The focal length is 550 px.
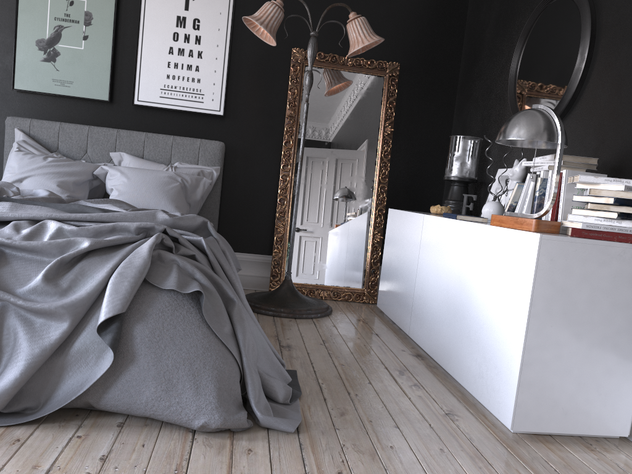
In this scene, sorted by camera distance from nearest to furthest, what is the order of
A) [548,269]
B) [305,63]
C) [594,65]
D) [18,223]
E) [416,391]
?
[548,269], [18,223], [416,391], [594,65], [305,63]

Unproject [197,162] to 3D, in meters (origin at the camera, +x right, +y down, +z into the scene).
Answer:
(-1.02, -0.73, 4.71)

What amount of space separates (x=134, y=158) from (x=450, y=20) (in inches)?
121

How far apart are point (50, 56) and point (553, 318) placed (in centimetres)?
437

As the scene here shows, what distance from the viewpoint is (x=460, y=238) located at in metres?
3.04

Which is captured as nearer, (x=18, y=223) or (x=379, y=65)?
(x=18, y=223)

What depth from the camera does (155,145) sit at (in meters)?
4.65

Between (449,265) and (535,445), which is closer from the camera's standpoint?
(535,445)

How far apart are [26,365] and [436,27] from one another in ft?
14.6

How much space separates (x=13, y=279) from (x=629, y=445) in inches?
106

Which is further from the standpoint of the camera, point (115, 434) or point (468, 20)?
point (468, 20)

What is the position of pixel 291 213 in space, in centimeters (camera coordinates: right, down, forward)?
(-22, -31, 488)

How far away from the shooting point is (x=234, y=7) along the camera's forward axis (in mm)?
4707

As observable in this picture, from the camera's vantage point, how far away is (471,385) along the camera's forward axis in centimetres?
273

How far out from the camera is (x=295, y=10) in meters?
4.83

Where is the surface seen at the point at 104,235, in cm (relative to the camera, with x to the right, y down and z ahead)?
(-92, -5, 239)

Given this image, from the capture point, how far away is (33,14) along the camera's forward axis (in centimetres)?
452

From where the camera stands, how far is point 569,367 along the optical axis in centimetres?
232

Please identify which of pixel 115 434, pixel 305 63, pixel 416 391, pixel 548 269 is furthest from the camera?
pixel 305 63

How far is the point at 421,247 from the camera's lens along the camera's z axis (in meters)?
3.68

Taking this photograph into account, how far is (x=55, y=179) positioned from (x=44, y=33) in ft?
4.65

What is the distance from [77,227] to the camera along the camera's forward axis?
2.34 metres

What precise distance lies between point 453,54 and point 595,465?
3918 millimetres
